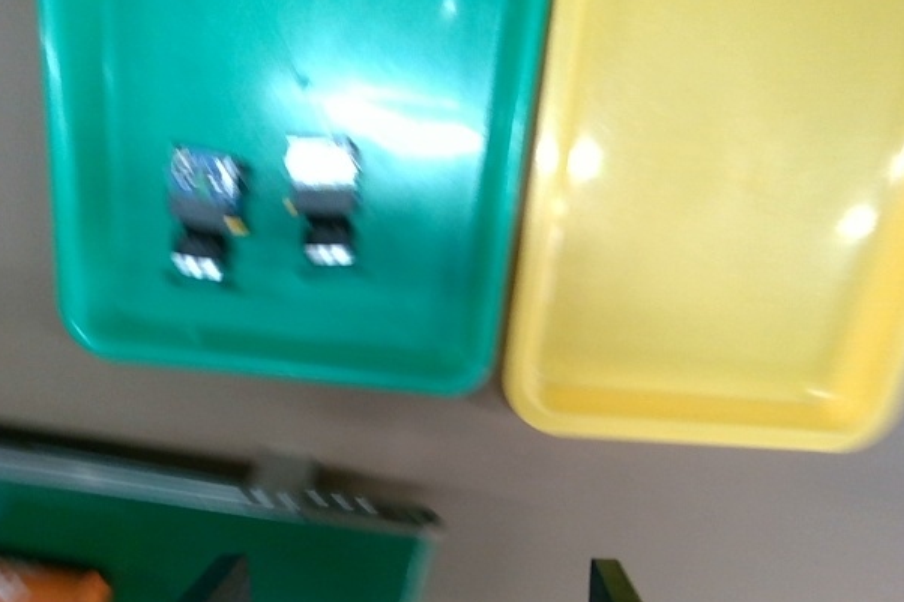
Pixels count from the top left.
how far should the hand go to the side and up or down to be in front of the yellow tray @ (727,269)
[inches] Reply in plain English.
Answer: That's 7.3 inches right and 3.7 inches up.
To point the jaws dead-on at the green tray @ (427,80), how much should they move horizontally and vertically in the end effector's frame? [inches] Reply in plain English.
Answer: It's 0.3 inches left and 7.9 inches up.
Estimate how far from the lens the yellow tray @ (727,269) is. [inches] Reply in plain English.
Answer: Depth: 14.8 inches.
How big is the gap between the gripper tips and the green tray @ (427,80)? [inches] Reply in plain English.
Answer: Roughly 10.9 inches.
